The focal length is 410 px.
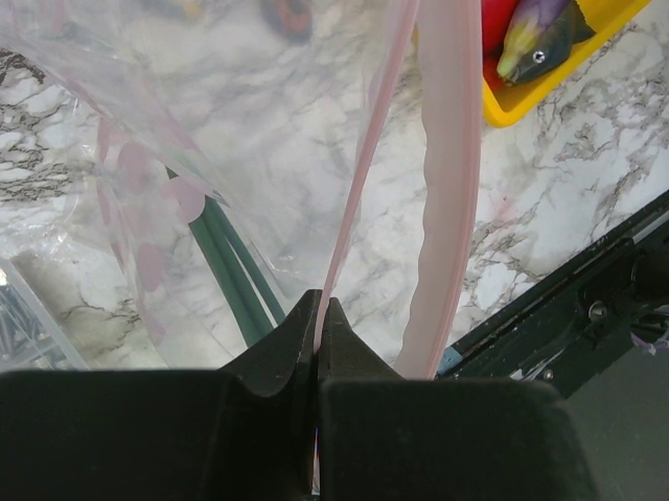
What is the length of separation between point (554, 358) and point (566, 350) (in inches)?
0.77

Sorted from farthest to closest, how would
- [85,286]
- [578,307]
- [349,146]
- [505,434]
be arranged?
1. [578,307]
2. [349,146]
3. [85,286]
4. [505,434]

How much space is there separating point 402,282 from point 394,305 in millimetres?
24

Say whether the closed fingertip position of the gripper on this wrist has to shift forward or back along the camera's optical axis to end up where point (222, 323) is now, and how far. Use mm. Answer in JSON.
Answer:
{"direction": "forward", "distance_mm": 194}

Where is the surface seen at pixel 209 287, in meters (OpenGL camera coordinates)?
(-0.105, -0.026, -0.338)

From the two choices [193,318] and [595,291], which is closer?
[193,318]

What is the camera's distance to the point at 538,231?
17.89 inches

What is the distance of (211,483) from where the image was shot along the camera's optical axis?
0.035 m

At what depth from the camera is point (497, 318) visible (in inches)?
17.51

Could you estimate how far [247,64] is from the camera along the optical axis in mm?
333

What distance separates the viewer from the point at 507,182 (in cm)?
43.4

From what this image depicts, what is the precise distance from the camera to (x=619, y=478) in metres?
0.532

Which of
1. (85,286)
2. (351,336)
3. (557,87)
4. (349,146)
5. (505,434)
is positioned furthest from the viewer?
(557,87)

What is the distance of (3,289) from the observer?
27.5 cm

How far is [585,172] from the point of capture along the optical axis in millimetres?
473

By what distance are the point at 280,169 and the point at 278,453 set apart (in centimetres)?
31.4

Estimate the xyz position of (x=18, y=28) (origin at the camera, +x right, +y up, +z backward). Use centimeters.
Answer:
(-22.0, 15.6, -28.0)

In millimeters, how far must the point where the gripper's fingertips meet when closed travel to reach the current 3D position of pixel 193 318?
219

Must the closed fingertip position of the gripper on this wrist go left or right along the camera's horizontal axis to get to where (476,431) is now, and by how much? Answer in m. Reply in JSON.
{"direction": "right", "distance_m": 0.017}

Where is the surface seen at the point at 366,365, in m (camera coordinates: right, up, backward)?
(0.006, -0.023, -0.084)

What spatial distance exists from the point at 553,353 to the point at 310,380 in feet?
1.572

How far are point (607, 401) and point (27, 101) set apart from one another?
0.672 metres

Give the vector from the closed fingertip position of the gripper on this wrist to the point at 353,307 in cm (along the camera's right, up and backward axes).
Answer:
(2.2, -3.0, -23.4)

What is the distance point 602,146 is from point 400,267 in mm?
299

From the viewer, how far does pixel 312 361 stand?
0.286 feet

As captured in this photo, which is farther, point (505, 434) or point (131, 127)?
point (131, 127)

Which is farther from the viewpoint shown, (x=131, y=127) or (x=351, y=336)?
(x=131, y=127)
